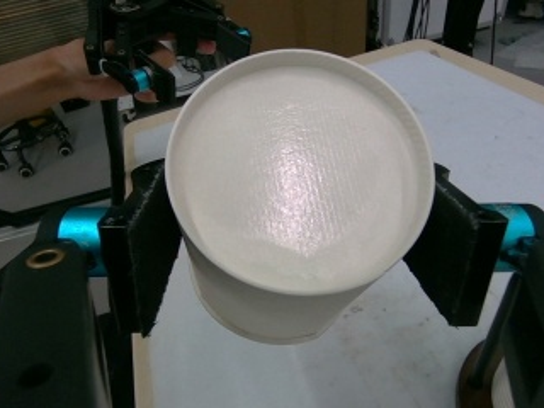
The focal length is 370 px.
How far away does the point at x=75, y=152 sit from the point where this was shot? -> Measured from the camera, the point at x=75, y=152 is 2085 millimeters away.
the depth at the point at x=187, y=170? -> The estimated depth of the point at x=187, y=170 from the camera is 90 millimeters.
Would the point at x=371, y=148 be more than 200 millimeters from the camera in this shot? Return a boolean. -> false
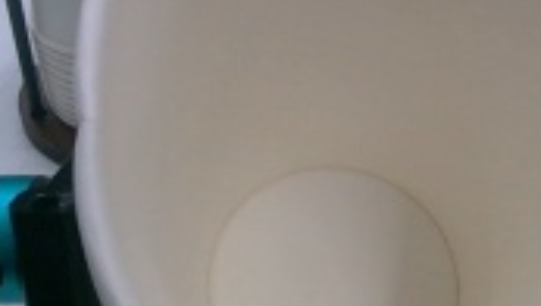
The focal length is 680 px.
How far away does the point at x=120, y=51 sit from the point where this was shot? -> Measured from the camera, the point at x=120, y=51 is 82 millimeters away.
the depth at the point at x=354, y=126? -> The estimated depth of the point at x=354, y=126 from the camera is 134 millimeters.
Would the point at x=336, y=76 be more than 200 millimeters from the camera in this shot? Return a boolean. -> false
